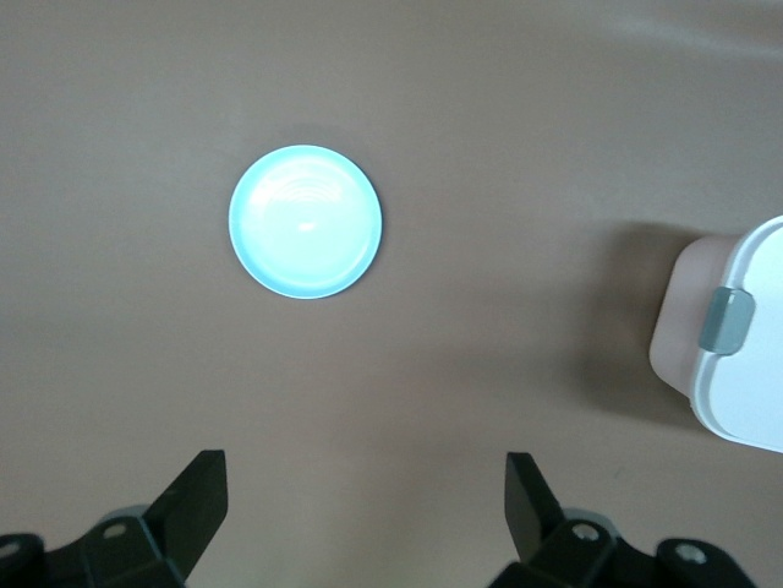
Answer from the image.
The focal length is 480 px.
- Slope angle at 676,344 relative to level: 80 degrees
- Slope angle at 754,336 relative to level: 3 degrees
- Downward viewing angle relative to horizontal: 82 degrees
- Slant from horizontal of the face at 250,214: 13 degrees
